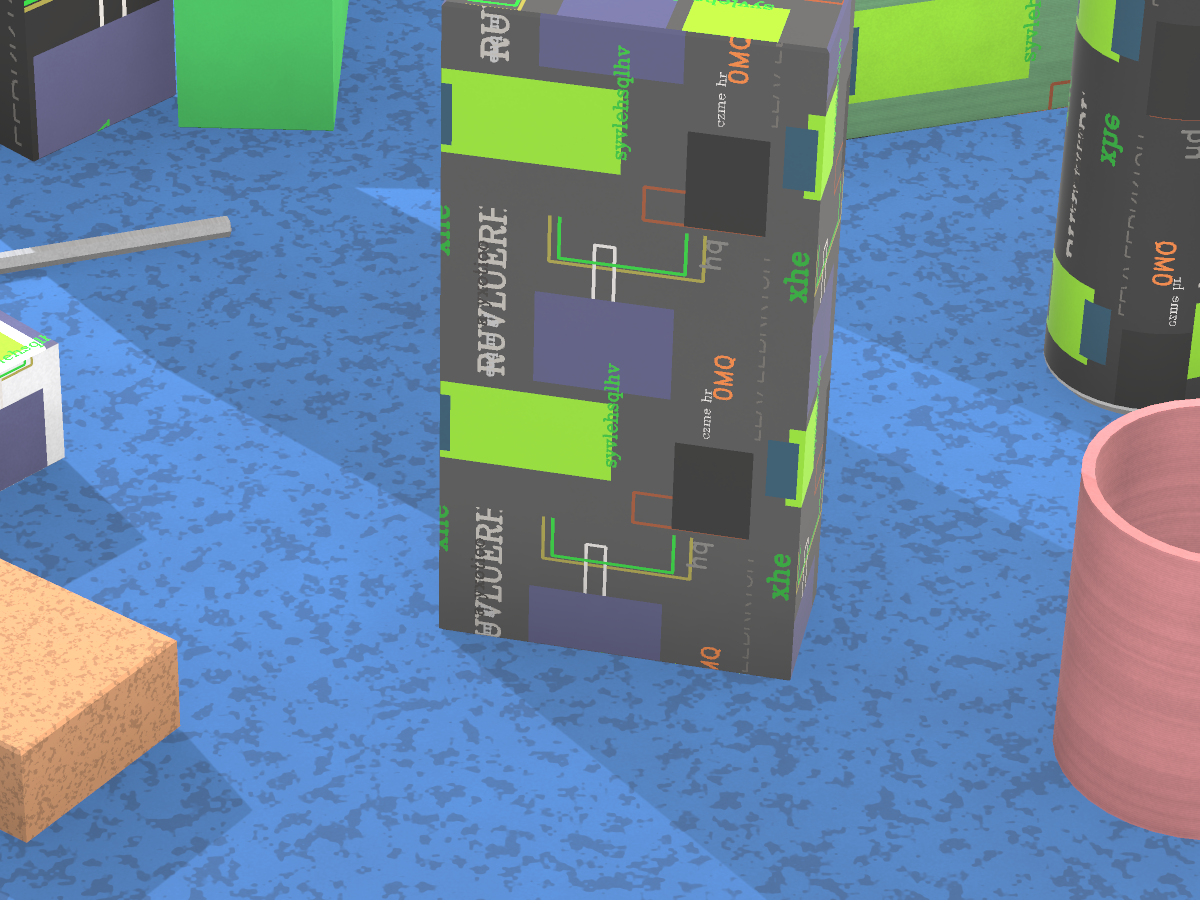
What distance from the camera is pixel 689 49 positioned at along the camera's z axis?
913 millimetres

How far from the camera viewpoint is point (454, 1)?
3.018 ft

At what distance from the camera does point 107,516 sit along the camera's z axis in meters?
1.05

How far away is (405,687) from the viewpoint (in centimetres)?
99.6

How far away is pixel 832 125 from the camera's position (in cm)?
92.9

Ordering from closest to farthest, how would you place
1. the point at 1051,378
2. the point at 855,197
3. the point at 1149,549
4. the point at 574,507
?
1. the point at 1149,549
2. the point at 574,507
3. the point at 1051,378
4. the point at 855,197

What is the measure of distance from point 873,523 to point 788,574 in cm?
7.8

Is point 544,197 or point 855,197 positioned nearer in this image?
point 544,197

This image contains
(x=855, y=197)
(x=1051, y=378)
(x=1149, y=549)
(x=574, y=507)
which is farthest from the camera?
(x=855, y=197)

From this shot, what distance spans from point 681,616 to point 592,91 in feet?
0.46

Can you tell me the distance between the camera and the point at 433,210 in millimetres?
1180

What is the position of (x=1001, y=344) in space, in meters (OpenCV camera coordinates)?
(0.108, -0.028, 1.129)

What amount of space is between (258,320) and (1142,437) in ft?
0.90

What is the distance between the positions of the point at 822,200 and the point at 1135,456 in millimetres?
101

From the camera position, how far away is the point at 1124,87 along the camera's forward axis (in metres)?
1.05

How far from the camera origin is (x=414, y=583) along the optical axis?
3.382ft

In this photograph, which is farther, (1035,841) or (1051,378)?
(1051,378)

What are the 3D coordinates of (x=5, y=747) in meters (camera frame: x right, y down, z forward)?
(-0.132, 0.066, 0.931)

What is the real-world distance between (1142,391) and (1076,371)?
19mm

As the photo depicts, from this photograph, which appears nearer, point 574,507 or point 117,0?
point 574,507

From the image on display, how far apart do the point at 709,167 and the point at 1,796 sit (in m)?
0.21

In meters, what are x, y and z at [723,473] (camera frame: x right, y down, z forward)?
(0.029, 0.005, 0.972)

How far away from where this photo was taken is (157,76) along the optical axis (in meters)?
1.22
